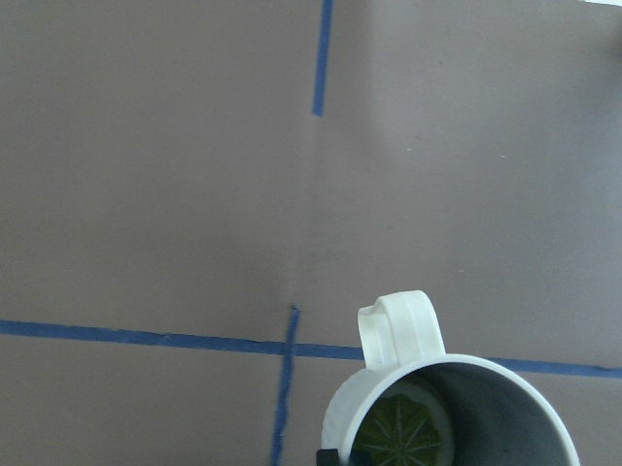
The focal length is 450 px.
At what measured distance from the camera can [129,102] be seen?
375mm

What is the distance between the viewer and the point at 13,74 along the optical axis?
36.1 cm

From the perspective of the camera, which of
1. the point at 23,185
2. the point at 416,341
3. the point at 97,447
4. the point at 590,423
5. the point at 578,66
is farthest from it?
the point at 578,66

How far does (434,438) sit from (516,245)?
0.796ft

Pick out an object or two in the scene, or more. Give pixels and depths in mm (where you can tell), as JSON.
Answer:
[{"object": "cup", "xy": [530, 404]}, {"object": "yellow-green lemon slice", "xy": [399, 432], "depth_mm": 233}]

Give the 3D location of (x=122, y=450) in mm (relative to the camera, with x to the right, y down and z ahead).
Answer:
(-135, 155, 323)

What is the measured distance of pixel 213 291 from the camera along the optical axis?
357 millimetres

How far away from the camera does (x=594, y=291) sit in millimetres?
427

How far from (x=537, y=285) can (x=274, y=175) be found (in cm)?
26.2

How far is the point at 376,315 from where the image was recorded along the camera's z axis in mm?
215

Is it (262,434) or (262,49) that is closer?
(262,434)

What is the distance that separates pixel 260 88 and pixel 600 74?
1.212 ft

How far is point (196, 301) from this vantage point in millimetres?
353

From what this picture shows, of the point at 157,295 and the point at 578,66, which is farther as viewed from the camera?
the point at 578,66

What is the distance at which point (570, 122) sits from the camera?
18.23 inches

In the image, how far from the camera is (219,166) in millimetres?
379

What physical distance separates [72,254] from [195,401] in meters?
0.145

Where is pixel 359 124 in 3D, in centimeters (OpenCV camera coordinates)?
(4.4, -10.1, 41.4)
